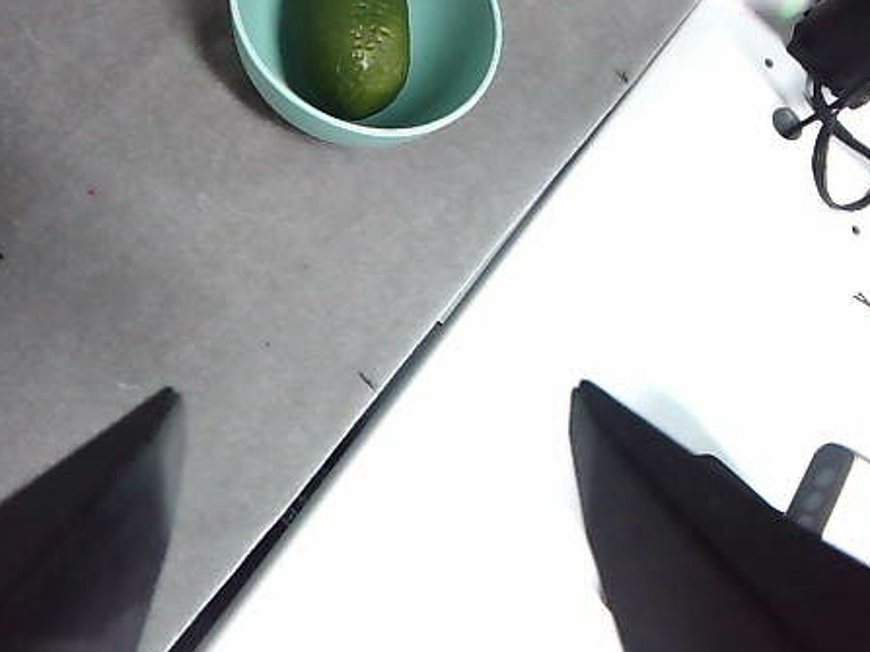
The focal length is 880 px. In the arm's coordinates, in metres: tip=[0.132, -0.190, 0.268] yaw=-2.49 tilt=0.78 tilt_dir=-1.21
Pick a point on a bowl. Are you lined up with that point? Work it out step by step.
Bowl: pixel (454, 43)
Spot straight below the gripper: (211, 506)
Offset right in the image: about 0.095 m
Offset up in the image: about 0.202 m
Image right, in the arm's axes = (cos(yaw), sin(yaw)) = (cos(-2.49), sin(-2.49)) = (-0.795, -0.606)
Image up, in the arm's axes = (-sin(yaw), cos(yaw)) = (0.606, -0.795)
Move = offset right * image right + offset up * image up = 0.095 * (-0.795, -0.606) + 0.202 * (0.606, -0.795) = (0.047, -0.218) m
Target = tip + move = (0.132, -0.190) + (0.047, -0.218) = (0.179, -0.408) m
Length of the move = sqrt(0.047^2 + (-0.218)^2) = 0.223 m
Lined up (within 0.02 m)? 0.223 >= 0.02, so no
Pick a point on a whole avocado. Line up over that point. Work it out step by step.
Whole avocado: pixel (347, 26)
Spot straight below the gripper: (211, 506)
Offset right in the image: about 0.038 m
Offset up in the image: about 0.188 m
Image right, in the arm's axes = (cos(yaw), sin(yaw)) = (cos(-2.49), sin(-2.49)) = (-0.795, -0.606)
Image up, in the arm's axes = (-sin(yaw), cos(yaw)) = (0.606, -0.795)
Move = offset right * image right + offset up * image up = 0.038 * (-0.795, -0.606) + 0.188 * (0.606, -0.795) = (0.084, -0.172) m
Target = tip + move = (0.132, -0.190) + (0.084, -0.172) = (0.216, -0.362) m
Length of the move = sqrt(0.084^2 + (-0.172)^2) = 0.191 m
Lined up before moving (within 0.02 m)? 0.191 >= 0.02, so no
